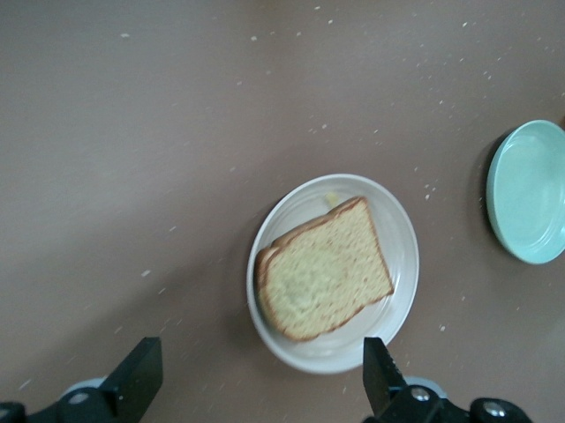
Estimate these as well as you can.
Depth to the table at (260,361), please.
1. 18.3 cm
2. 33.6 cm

2

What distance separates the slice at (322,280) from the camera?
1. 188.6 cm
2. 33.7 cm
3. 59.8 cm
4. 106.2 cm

2

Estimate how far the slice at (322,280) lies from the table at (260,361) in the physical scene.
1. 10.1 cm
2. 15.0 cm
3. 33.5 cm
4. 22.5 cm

1

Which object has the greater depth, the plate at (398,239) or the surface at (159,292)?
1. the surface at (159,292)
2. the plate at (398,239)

2

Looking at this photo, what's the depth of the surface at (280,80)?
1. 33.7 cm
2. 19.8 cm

1

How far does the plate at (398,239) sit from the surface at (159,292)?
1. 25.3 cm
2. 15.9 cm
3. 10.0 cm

1

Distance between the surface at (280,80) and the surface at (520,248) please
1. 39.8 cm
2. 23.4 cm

1

